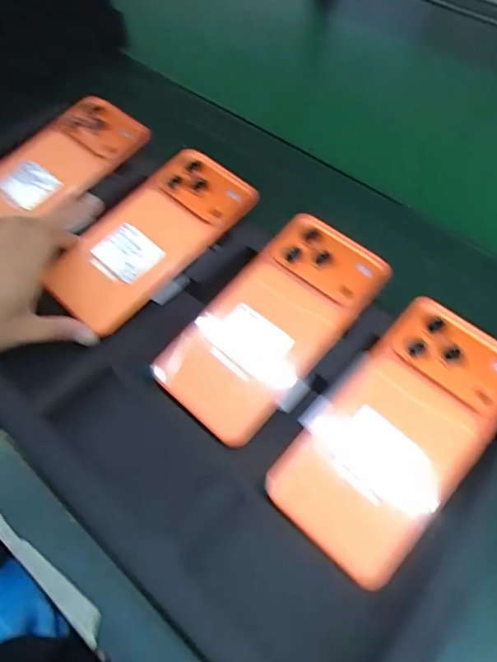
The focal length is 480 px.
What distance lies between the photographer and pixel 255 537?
0.852 ft

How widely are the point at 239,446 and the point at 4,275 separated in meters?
0.181

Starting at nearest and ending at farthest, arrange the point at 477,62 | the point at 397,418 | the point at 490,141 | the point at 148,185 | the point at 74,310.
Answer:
1. the point at 397,418
2. the point at 74,310
3. the point at 148,185
4. the point at 477,62
5. the point at 490,141

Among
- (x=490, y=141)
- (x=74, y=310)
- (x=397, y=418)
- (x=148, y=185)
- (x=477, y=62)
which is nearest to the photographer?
(x=397, y=418)

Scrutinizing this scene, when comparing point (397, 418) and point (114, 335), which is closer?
point (397, 418)

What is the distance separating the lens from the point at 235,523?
26.1 centimetres

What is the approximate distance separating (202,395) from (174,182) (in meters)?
0.177

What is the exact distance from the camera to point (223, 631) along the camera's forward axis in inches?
9.01

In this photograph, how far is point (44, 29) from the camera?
737 millimetres

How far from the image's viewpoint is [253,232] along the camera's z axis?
36.2cm

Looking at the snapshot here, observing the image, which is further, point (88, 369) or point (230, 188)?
point (230, 188)

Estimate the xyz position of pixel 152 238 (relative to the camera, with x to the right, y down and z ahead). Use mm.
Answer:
(-72, -70, 363)

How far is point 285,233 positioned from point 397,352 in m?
0.115

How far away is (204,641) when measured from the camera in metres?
0.228

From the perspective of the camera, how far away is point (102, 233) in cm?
37.0

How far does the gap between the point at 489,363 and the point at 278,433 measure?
0.440 feet

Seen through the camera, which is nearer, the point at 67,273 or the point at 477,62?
the point at 67,273

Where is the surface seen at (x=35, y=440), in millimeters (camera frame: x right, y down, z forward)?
(-122, 63, 279)

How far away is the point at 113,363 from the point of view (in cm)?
32.0

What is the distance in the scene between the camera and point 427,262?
389mm

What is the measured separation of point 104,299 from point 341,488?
20.6 centimetres

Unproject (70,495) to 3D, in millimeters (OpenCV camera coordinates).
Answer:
(-97, 89, 262)

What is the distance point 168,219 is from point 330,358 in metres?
0.164
